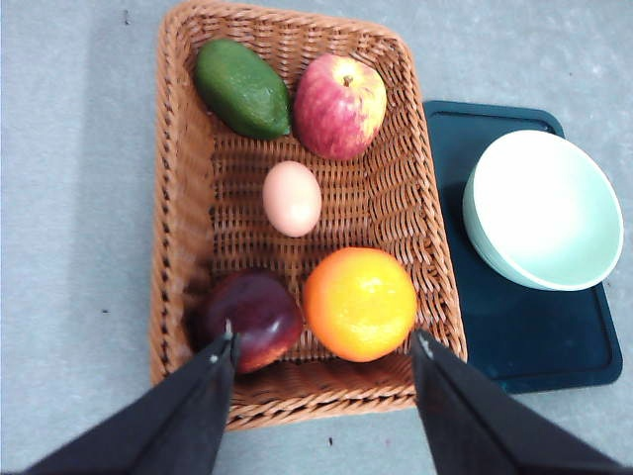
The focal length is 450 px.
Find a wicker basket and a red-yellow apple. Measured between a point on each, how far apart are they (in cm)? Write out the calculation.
Wicker basket: pixel (214, 232), depth ≈ 33.7 cm
Red-yellow apple: pixel (339, 108), depth ≈ 32.0 cm
Gap across the image ≈ 12.9 cm
Depth gap = 33.7 − 32.0 = 1.7 cm
Distance = √(gap across the image² + depth gap²) = √(12.9² + 1.7²) = 13.0 cm
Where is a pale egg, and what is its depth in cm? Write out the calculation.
Position in the image: (291, 192)
Edge pixels: (291, 161), (291, 236)
Apparent size = 236 − 161 = 75 px
Actual size ≈ 5.6 cm
Distance = focal length × actual size ÷ apparent size = 450 × 5.6 ÷ 75 = 33.6 cm
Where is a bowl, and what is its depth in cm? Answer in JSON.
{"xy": [544, 213], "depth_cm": 41.7}
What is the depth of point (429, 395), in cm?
10.8
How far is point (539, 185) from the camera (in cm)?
41.7
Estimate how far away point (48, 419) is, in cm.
28.4
